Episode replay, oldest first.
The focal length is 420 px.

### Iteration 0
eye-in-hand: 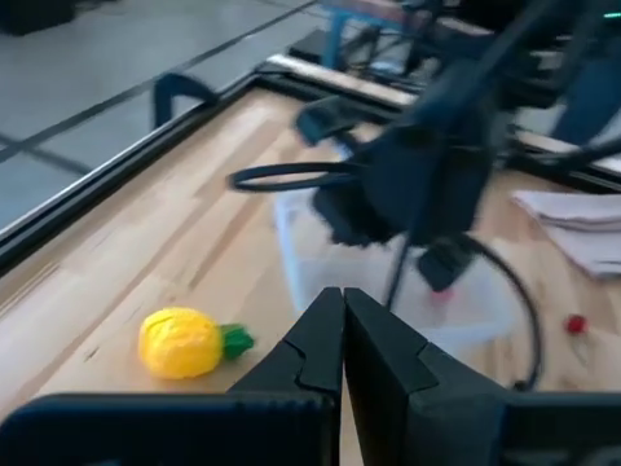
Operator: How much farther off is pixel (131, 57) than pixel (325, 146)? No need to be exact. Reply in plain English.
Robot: It's 256 centimetres farther away.

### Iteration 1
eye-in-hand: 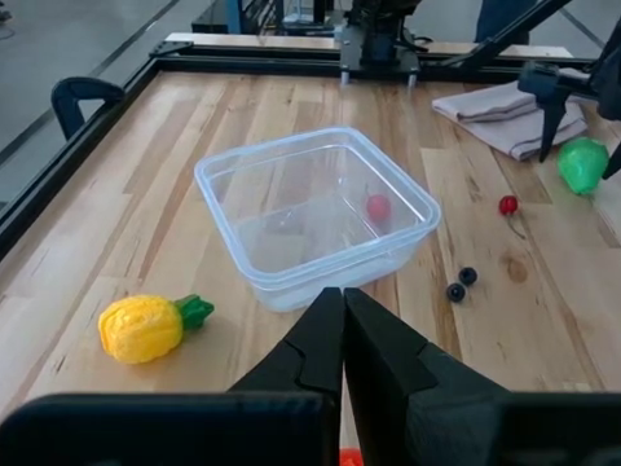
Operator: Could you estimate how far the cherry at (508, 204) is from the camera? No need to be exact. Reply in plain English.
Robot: Looks like 43 centimetres.
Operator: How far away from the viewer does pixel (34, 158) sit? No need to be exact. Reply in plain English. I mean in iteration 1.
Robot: Depth: 221 centimetres.
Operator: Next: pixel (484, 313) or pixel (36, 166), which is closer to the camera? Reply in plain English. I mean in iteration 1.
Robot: Pixel (484, 313), I think.

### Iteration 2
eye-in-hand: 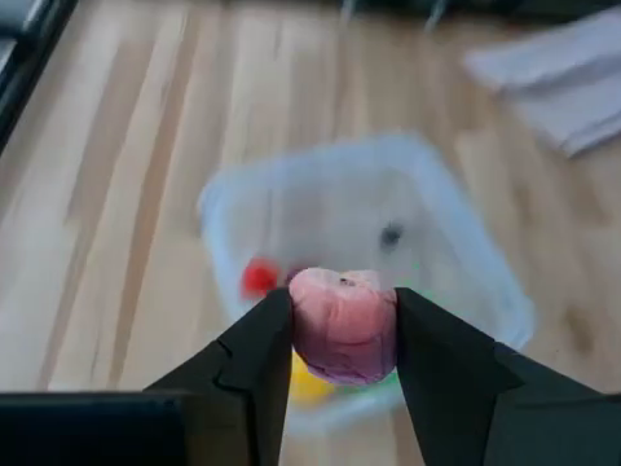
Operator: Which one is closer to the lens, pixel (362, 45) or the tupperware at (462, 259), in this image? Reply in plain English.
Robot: The tupperware at (462, 259), it seems.
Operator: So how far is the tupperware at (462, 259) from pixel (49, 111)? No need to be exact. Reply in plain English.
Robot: 39 centimetres or so.

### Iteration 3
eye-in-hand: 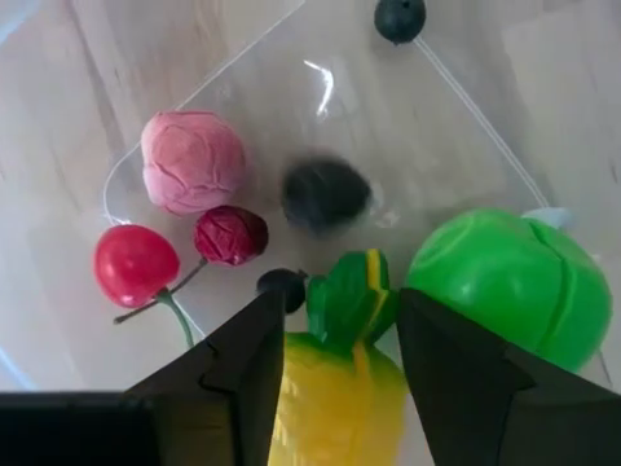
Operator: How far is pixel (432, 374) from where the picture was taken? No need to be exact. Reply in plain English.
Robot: Around 8 centimetres.
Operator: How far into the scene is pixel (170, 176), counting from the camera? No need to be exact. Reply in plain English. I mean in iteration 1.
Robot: About 48 centimetres.
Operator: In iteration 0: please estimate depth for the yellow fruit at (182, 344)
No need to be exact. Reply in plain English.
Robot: Somewhere near 28 centimetres.
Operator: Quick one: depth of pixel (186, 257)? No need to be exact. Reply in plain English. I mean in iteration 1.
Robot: Maybe 39 centimetres.
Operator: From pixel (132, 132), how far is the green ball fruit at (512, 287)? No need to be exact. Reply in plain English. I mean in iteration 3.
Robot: My estimate is 13 centimetres.
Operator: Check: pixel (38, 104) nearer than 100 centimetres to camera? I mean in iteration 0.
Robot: No
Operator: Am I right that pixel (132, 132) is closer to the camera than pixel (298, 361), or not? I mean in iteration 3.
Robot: No
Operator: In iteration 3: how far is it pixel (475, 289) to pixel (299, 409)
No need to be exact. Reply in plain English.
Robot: Approximately 5 centimetres.
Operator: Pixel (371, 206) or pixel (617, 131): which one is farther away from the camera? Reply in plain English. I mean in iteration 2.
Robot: Pixel (617, 131) is farther.
